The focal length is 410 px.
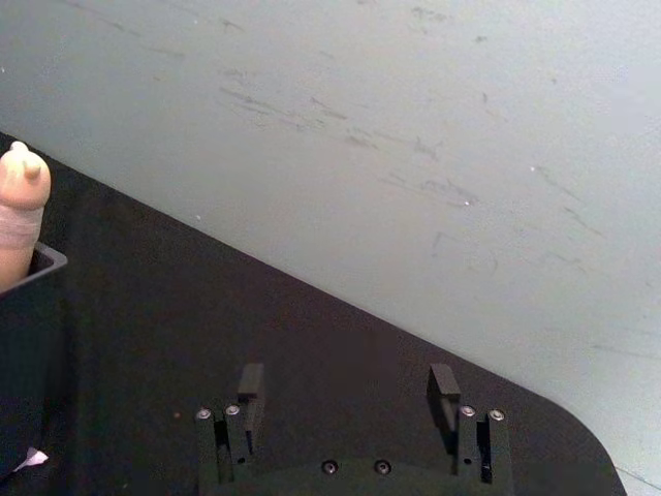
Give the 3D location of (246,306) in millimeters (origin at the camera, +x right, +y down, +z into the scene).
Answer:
(-77, 54, 382)

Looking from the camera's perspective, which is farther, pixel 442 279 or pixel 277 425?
pixel 442 279

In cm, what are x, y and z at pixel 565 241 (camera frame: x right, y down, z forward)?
(21.9, -0.7, 37.3)

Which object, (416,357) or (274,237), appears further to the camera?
(274,237)

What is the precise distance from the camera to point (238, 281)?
409 millimetres

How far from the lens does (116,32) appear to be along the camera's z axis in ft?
1.386

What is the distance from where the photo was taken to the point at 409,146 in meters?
0.382

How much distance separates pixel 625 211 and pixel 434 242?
16.5 cm

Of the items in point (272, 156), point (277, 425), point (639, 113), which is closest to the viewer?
point (277, 425)

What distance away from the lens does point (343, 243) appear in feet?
1.426

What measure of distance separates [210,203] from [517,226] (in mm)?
325

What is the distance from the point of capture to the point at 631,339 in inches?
15.23

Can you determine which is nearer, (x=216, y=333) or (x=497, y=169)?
(x=216, y=333)

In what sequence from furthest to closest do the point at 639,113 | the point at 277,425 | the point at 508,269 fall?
1. the point at 508,269
2. the point at 639,113
3. the point at 277,425

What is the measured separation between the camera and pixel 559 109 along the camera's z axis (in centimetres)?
33.7

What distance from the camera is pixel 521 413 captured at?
1.253 feet

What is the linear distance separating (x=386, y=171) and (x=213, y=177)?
192 mm

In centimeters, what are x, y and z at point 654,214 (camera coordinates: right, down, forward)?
(27.9, -2.9, 34.5)

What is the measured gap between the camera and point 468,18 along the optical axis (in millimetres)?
332

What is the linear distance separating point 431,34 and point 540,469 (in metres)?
0.379

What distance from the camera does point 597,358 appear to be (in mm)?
402

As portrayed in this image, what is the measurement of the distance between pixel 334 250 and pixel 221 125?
0.178 meters
